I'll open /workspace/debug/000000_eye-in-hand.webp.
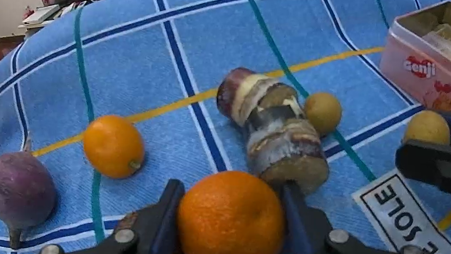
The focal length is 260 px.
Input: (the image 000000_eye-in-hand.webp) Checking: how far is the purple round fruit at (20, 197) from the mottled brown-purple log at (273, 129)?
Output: 0.145 meters
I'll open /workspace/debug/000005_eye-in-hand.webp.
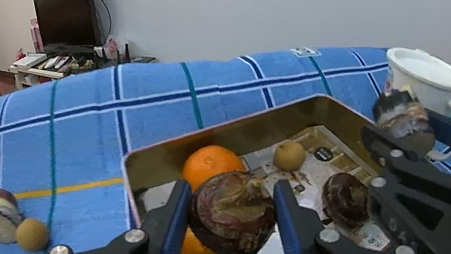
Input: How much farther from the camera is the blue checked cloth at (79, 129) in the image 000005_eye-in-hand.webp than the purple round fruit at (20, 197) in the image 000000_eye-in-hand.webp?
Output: 0.124 meters
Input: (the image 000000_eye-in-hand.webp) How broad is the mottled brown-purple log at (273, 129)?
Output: 0.036 meters
